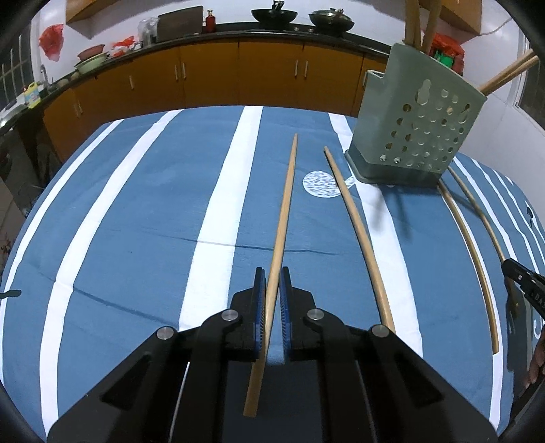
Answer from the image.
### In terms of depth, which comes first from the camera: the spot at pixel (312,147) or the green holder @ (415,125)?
the green holder @ (415,125)

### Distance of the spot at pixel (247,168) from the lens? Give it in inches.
approx. 7.7 in

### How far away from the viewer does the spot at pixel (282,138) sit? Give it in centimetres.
approx. 23.4 cm

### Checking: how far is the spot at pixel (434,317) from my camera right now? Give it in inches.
approx. 4.3 in

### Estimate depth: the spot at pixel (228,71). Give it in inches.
approx. 39.8 in

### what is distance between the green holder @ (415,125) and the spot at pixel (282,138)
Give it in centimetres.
approx. 14.9 cm

